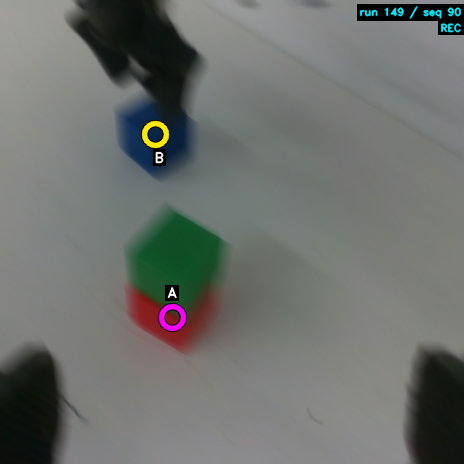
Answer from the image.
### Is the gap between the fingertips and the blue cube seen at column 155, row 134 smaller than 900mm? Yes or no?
yes

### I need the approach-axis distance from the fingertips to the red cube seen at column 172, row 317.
294mm

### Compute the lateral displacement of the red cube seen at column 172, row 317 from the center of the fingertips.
34mm left

